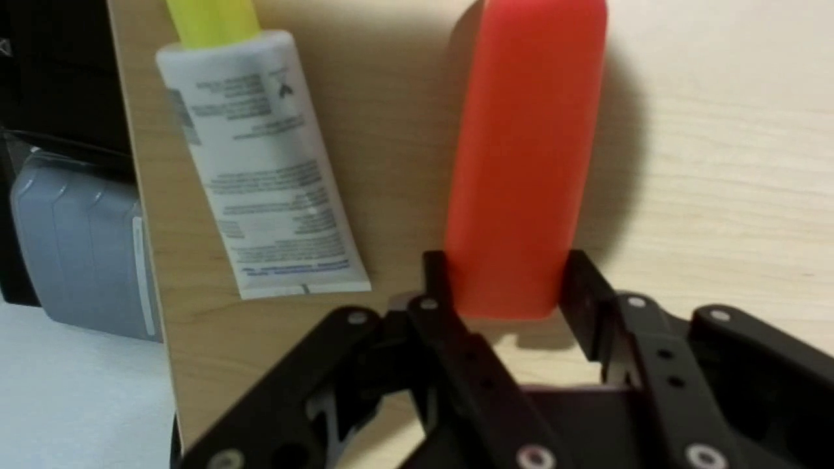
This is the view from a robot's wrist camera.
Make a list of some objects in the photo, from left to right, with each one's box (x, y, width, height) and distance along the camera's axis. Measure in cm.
1. black plastic object: [0, 0, 132, 306], 70.3 cm
2. gray plastic device: [11, 152, 151, 190], 82.7 cm
3. white tube: [157, 31, 214, 268], 13.9 cm

